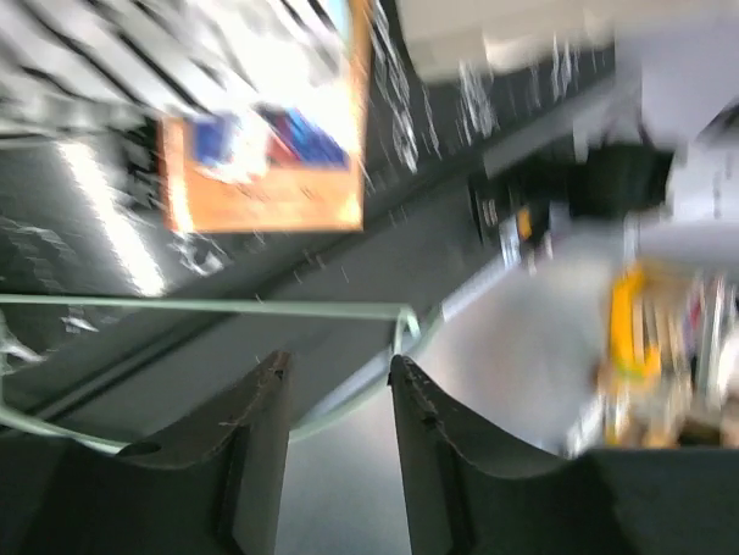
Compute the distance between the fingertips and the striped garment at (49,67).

0.17 m

